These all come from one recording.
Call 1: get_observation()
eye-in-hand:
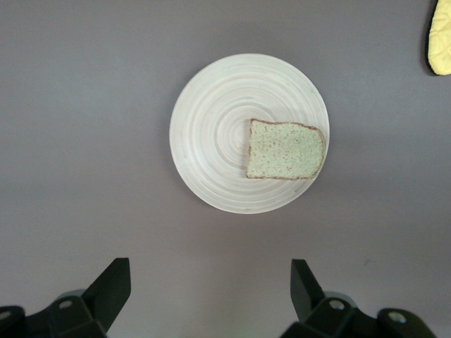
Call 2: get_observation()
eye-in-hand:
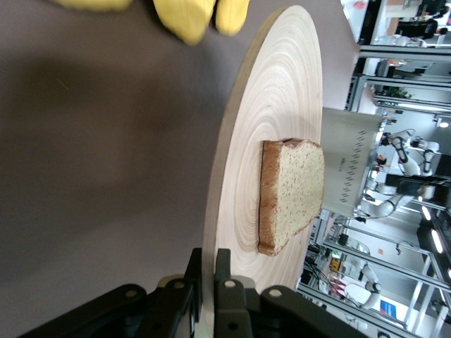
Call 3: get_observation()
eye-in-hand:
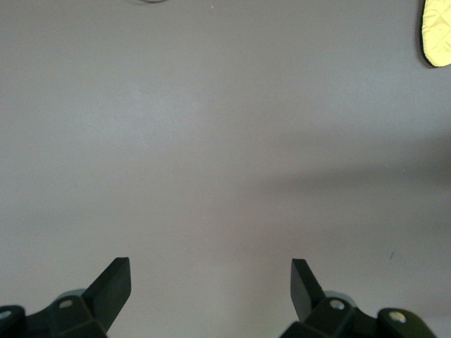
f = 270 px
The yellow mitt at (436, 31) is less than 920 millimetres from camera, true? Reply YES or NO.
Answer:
YES.
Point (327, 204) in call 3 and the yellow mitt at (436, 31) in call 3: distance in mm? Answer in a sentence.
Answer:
The Euclidean distance from point (327, 204) in call 3 to the yellow mitt at (436, 31) in call 3 measures 405 millimetres.
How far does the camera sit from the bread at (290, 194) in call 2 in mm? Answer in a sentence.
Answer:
The estimated depth of the bread at (290, 194) in call 2 from the camera is 253 millimetres.
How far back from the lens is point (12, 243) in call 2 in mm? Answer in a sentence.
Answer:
Relative to the camera, point (12, 243) in call 2 sits at a depth of 166 millimetres.
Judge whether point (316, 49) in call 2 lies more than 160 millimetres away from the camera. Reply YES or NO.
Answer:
YES.
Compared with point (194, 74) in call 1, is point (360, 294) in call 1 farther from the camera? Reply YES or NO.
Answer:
YES.
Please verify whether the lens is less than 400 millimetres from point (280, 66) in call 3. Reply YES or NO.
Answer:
NO.
